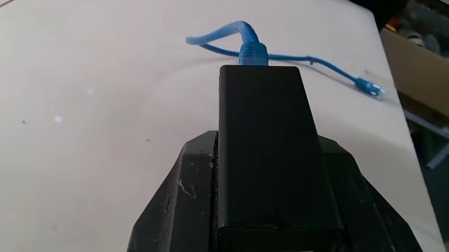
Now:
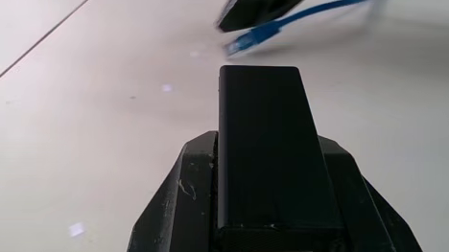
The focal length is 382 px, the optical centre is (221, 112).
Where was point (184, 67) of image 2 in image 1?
[80, 102]
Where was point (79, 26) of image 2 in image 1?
out of view
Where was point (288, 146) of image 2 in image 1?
on the gripper
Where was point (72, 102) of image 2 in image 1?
out of view
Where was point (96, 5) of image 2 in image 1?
[3, 17]
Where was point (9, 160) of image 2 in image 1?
out of view
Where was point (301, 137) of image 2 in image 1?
on the gripper
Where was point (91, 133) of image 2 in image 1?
out of view
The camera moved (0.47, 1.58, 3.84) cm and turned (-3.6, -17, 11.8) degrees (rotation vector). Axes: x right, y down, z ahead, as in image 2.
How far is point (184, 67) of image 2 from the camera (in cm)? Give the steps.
In image 1: (80, 102)
Lens distortion: small
Corrected for the turn = (80, 102) rotated by (3.6, 17, -11.8) degrees = (197, 95)
Shift in y = 95 - 67 = 28 px
Pixels from centre = 95 - 112 = -17 px
Depth = (focal length × move down - pixels from centre × move ahead) / shift = (382 × 1.58 - (-17) × 3.84) / 28 = (603.56 - (-65.28)) / 28 = 668.84 / 28 = 23.9 cm
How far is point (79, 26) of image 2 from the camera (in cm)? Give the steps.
In image 1: out of view, so can't triangulate
Estimated depth ≈ 27.3 cm
